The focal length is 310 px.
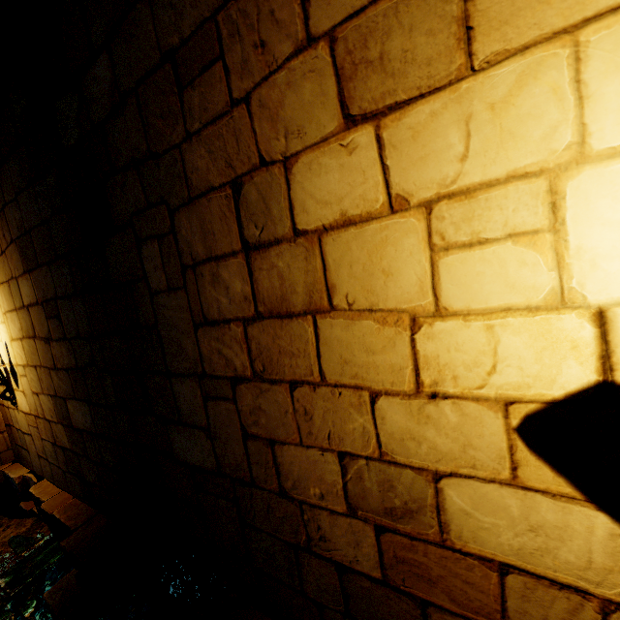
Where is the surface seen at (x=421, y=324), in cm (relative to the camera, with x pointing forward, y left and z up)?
(113, -41, -5)

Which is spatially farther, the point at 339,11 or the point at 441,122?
the point at 339,11

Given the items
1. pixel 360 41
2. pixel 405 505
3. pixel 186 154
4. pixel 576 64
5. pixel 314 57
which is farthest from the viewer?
pixel 186 154

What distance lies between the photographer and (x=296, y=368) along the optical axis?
1487 millimetres

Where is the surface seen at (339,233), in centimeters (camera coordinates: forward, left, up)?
(124, -12, 30)

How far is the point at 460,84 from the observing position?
0.94 m

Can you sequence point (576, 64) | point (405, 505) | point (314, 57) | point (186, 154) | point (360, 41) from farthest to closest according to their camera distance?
1. point (186, 154)
2. point (405, 505)
3. point (314, 57)
4. point (360, 41)
5. point (576, 64)

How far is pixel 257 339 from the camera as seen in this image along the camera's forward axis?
160cm

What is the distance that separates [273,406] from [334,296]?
2.32ft

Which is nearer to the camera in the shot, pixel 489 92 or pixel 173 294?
pixel 489 92

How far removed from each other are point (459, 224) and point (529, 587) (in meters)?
1.32

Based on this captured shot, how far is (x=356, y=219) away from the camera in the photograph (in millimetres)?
1188

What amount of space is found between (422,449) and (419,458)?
0.04 m

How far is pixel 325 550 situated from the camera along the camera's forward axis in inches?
64.8

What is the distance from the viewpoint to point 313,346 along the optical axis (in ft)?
4.63

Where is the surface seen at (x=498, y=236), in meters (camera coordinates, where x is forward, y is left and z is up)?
(0.96, -0.58, 0.23)

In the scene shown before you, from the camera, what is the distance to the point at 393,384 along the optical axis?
124cm

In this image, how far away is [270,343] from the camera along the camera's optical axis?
5.08 ft

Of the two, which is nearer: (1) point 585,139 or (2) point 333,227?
(1) point 585,139

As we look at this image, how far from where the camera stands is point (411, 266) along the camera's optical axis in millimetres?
1116

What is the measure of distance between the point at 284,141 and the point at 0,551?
5922 mm

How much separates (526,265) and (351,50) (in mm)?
937

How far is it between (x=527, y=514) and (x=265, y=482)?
1271mm
